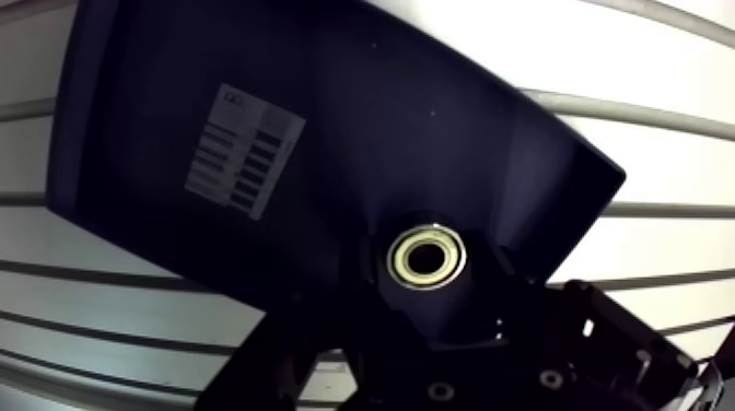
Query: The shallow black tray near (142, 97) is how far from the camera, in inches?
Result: roughly 5.9 in
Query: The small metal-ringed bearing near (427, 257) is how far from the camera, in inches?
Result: roughly 7.1 in
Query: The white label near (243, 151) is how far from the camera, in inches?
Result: roughly 6.4 in
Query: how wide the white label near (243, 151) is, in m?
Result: roughly 0.036 m
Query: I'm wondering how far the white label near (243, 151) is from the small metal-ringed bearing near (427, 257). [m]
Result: roughly 0.090 m
